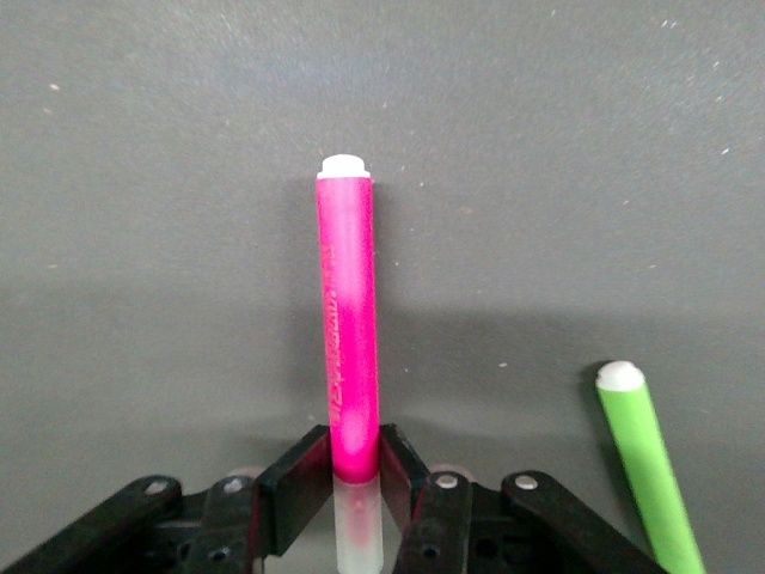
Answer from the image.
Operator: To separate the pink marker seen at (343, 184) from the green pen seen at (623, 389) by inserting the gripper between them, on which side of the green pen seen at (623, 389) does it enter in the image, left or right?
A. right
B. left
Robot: B
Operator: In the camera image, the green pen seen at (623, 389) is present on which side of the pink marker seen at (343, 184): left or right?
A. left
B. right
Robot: B
